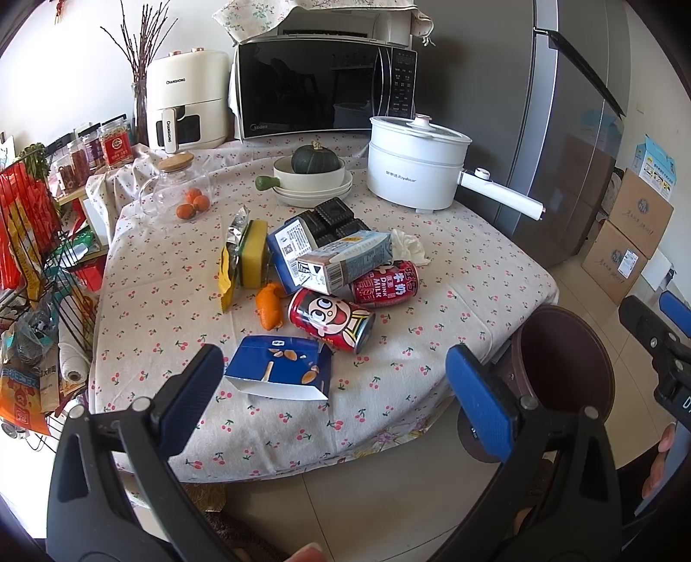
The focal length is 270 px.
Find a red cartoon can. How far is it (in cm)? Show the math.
Position in the image: (331, 320)
Edges: (291, 302), (368, 335)
Span in pixels = sqrt((368 - 291)**2 + (335 - 302)**2) = 84 px
Real span ~ 8.9 cm
Distance = focal length * real span / span in pixels = 270 * 8.9 / 84 = 28.6 cm
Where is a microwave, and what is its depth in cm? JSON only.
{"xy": [324, 86], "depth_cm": 51.5}
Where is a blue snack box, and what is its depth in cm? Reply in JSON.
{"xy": [280, 368], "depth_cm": 24.0}
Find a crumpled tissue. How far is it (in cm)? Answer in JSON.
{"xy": [409, 245], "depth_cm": 40.5}
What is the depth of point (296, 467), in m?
0.235
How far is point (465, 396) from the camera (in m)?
0.087
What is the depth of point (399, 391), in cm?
25.1
